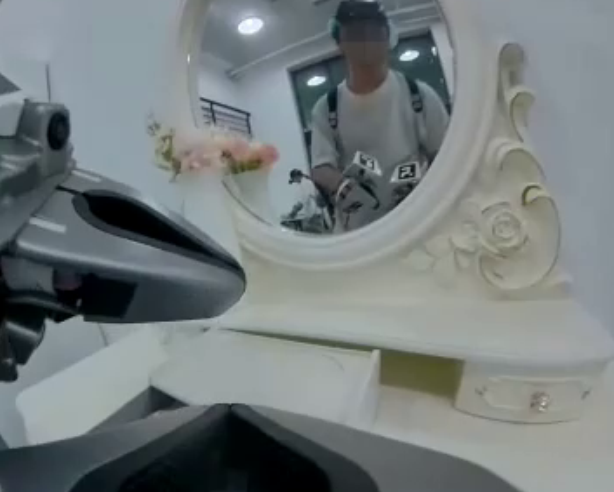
Pixel (110, 141) is how far from the camera?
[A] 59.3 cm
[B] 92.4 cm
Answer: A
If I'm looking through this camera, how far away is pixel (30, 432)?
[A] 11.1 cm
[B] 19.7 cm
[C] 6.3 cm
Answer: B
Distance of pixel (463, 317) from the lens?
[A] 68.9 cm
[B] 32.5 cm
[C] 146.0 cm
Answer: B
Which has the larger distance to the camera, pixel (112, 99) or pixel (409, 266)?
[A] pixel (409, 266)
[B] pixel (112, 99)
Answer: B
Along the viewing direction, how far away is pixel (183, 58)?
[A] 44.1 cm
[B] 72.7 cm
[C] 26.8 cm
Answer: A
Pixel (124, 63) from pixel (30, 432), distance?
[A] 84.6 cm
[B] 126.6 cm
Answer: A
